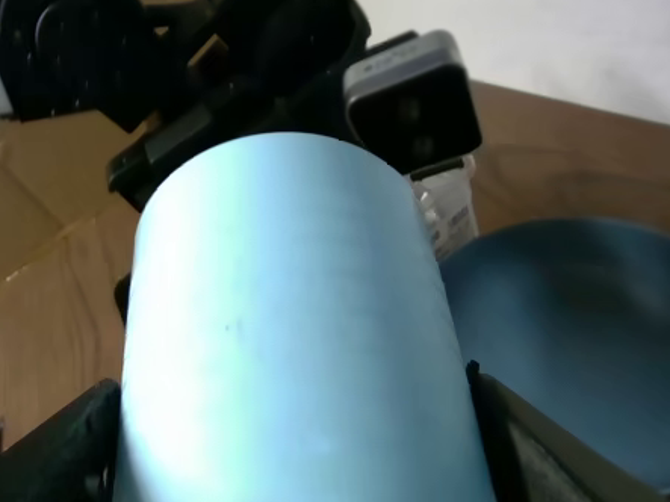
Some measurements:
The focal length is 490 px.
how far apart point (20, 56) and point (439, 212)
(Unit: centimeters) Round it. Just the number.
30
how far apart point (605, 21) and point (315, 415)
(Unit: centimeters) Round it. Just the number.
49
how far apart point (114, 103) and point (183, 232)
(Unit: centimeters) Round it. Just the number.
14
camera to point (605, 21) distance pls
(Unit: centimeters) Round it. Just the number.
44
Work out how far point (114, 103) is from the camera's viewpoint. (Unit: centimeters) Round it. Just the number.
20
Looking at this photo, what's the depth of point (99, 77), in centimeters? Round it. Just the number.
19
